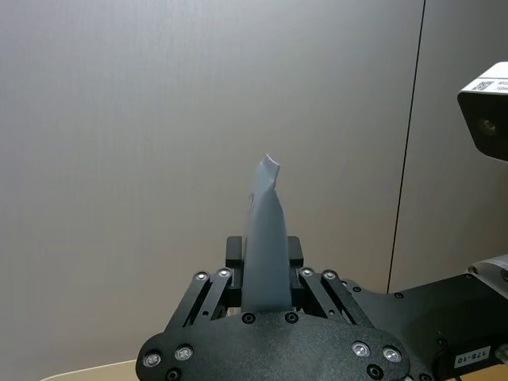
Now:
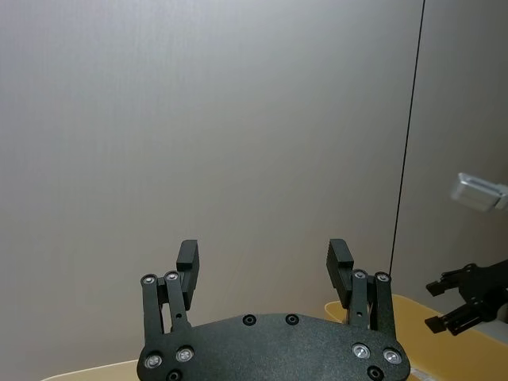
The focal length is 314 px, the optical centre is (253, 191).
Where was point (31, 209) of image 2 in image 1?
[32, 209]
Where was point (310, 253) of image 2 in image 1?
[311, 253]
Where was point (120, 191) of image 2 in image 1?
[121, 191]
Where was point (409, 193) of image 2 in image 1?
[409, 193]
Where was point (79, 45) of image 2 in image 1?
[81, 46]
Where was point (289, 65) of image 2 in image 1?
[290, 65]
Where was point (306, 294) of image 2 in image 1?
hidden
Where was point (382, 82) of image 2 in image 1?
[383, 82]
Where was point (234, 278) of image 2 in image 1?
hidden
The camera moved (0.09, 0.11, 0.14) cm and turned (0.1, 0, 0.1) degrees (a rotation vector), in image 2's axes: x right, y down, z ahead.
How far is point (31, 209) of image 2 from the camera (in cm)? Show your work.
Same point in image 1: (32, 209)
Lens distortion: small
Corrected for the turn = (32, 209) rotated by (-0.1, 0, -0.1) degrees = (32, 210)
Parallax in x = 32 - 31 = 1 px, too small to triangulate
Depth ≈ 36.6 cm
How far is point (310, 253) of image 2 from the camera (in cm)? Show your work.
Same point in image 1: (311, 253)
Lens distortion: small
Corrected for the turn = (311, 253) rotated by (-0.1, 0, -0.1) degrees = (311, 253)
Parallax in x = 311 - 310 = 1 px, too small to triangulate
Depth ≈ 54.3 cm
